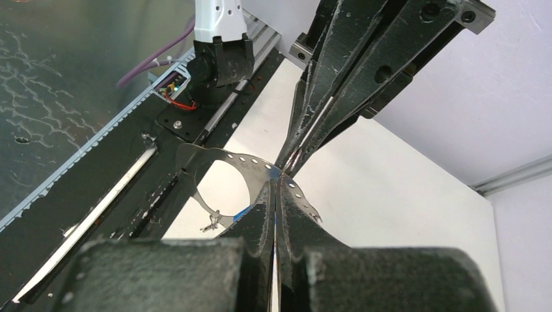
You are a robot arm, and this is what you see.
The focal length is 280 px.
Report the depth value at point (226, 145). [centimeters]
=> 50.3
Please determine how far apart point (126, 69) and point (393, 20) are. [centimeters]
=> 47.8
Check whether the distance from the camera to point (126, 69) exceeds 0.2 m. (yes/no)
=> Yes.
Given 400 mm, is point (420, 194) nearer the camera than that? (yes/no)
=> No.
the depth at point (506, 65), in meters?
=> 0.577
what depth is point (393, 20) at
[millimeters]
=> 129
